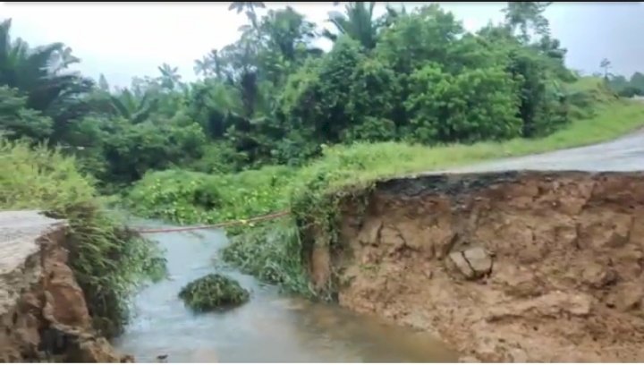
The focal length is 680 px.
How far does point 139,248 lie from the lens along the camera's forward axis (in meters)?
7.14

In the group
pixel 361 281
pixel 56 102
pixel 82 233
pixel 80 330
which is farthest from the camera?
pixel 56 102

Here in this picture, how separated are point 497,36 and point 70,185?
11.0 metres

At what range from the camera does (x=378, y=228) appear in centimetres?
793

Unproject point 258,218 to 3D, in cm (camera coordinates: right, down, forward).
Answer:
(-82, 47, 895)

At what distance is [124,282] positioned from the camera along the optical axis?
22.1 feet

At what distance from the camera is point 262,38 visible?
18.3m

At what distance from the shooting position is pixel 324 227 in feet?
27.3

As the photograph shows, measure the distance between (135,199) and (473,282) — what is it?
7852mm

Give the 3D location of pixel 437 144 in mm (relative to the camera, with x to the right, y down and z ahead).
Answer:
(1992, -654, 11773)

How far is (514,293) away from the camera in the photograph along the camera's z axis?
21.6ft

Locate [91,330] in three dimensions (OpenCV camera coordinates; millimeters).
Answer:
(-1796, 1155, 5340)

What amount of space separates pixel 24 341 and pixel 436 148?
7181mm

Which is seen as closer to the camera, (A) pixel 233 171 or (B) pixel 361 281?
(B) pixel 361 281

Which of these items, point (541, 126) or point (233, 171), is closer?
point (541, 126)

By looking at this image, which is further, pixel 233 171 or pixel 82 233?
pixel 233 171

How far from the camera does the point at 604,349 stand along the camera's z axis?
6016 mm

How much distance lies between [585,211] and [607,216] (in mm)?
201

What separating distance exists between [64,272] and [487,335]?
382cm

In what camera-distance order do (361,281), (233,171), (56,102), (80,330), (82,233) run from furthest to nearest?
1. (233,171)
2. (56,102)
3. (361,281)
4. (82,233)
5. (80,330)

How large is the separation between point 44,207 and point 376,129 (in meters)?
7.90

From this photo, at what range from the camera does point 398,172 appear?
801 centimetres

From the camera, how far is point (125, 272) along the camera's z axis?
6.76 metres
